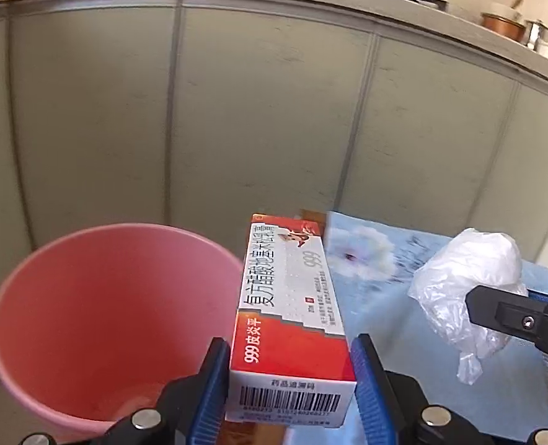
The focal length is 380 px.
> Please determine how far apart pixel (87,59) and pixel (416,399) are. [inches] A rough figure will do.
32 inches
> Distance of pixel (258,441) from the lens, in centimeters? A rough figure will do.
20 centimeters
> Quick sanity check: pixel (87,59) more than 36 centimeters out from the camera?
yep
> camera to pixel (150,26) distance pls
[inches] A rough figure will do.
26 inches
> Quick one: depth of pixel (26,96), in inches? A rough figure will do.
27 inches
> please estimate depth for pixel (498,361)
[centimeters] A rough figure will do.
28 centimeters
